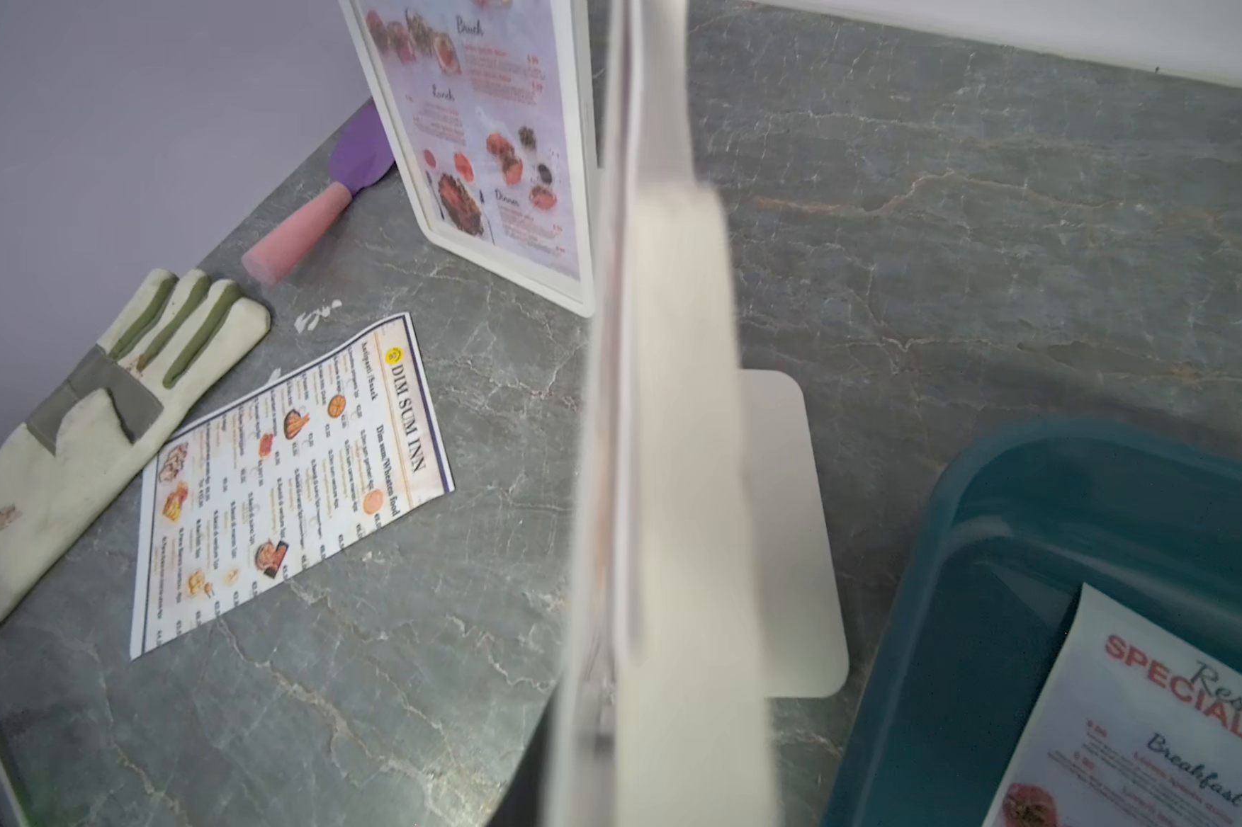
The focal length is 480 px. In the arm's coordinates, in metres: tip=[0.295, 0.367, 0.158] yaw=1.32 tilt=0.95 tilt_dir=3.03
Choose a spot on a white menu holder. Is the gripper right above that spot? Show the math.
White menu holder: at (798, 591)
Spot straight below the gripper: (681, 680)
Error right in the image: about 0.055 m
Error up in the image: about 0.035 m
Image right, in the arm's axes = (cos(yaw), sin(yaw)) = (cos(1.32), sin(1.32)) = (0.248, 0.969)
Image up, in the arm's axes = (-sin(yaw), cos(yaw)) = (-0.969, 0.248)
Move = error right * image right + error up * image up = 0.055 * (0.248, 0.969) + 0.035 * (-0.969, 0.248) = (-0.020, 0.062) m
Target = tip + move = (0.295, 0.367) + (-0.020, 0.062) = (0.275, 0.429) m
Distance to move = sqrt((-0.020)^2 + 0.062^2) = 0.065 m
Lined up (within 0.02 m)? 0.065 >= 0.02, so no
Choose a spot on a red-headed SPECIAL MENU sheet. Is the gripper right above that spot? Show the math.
Red-headed SPECIAL MENU sheet: at (467, 54)
Spot straight below the gripper: (681, 680)
Error right in the image: about -0.080 m
Error up in the image: about 0.248 m
Image right, in the arm's axes = (cos(yaw), sin(yaw)) = (cos(1.32), sin(1.32)) = (0.248, 0.969)
Image up, in the arm's axes = (-sin(yaw), cos(yaw)) = (-0.969, 0.248)
Move = error right * image right + error up * image up = -0.080 * (0.248, 0.969) + 0.248 * (-0.969, 0.248) = (-0.260, -0.016) m
Target = tip + move = (0.295, 0.367) + (-0.260, -0.016) = (0.035, 0.351) m
Distance to move = sqrt((-0.260)^2 + (-0.016)^2) = 0.260 m
Lined up (within 0.02 m)? 0.260 >= 0.02, so no
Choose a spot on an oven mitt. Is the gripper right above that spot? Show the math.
Oven mitt: at (188, 326)
Spot straight below the gripper: (681, 680)
Error right in the image: about -0.361 m
Error up in the image: about 0.218 m
Image right, in the arm's axes = (cos(yaw), sin(yaw)) = (cos(1.32), sin(1.32)) = (0.248, 0.969)
Image up, in the arm's axes = (-sin(yaw), cos(yaw)) = (-0.969, 0.248)
Move = error right * image right + error up * image up = -0.361 * (0.248, 0.969) + 0.218 * (-0.969, 0.248) = (-0.301, -0.296) m
Target = tip + move = (0.295, 0.367) + (-0.301, -0.296) = (-0.006, 0.071) m
Distance to move = sqrt((-0.301)^2 + (-0.296)^2) = 0.422 m
Lined up (within 0.02 m)? 0.422 >= 0.02, so no
